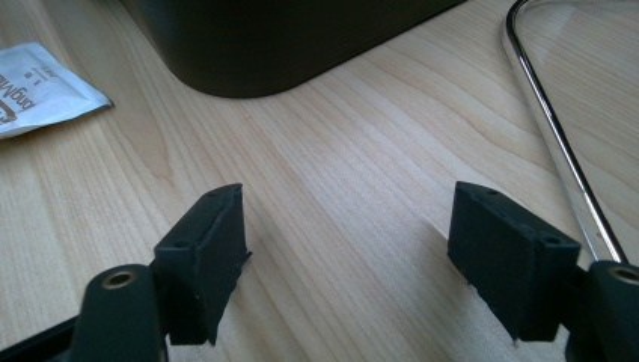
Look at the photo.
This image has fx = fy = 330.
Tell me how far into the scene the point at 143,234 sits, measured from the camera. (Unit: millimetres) Around 108mm.
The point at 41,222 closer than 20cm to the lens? Yes.
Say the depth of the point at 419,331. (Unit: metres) Around 0.092m.
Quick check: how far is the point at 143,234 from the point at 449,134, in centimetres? Around 11.6cm.
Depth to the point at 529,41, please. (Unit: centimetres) Around 15.5cm.
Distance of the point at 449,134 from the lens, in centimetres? Around 12.7cm.
